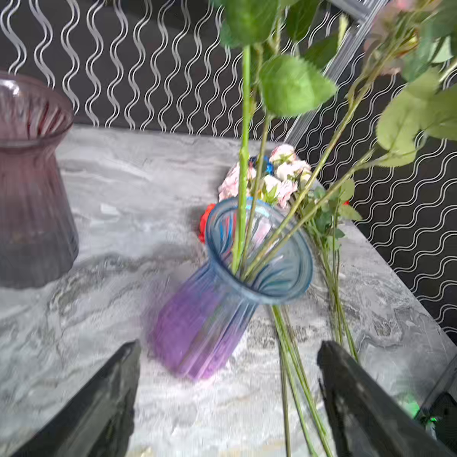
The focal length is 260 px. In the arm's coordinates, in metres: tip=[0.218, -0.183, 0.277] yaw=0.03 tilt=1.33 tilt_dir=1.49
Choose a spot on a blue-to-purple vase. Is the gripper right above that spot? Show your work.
Blue-to-purple vase: at (203, 318)
Going straight down, the gripper lands: below the picture
Error right in the picture: about 0.027 m
Error up in the picture: about 0.084 m
Picture right, in the arm's axes = (cos(yaw), sin(yaw)) = (cos(0.03), sin(0.03)) = (1.000, 0.030)
Picture up, in the arm's axes = (-sin(yaw), cos(yaw)) = (-0.030, 1.000)
Move = error right * picture right + error up * picture up = 0.027 * (1.000, 0.030) + 0.084 * (-0.030, 1.000) = (0.024, 0.085) m
Goal = tip + move = (0.218, -0.183) + (0.024, 0.085) = (0.242, -0.098) m
Length of the move = sqrt(0.024^2 + 0.085^2) = 0.088 m
Lined up (within 0.02 m)? 0.088 >= 0.02, so no
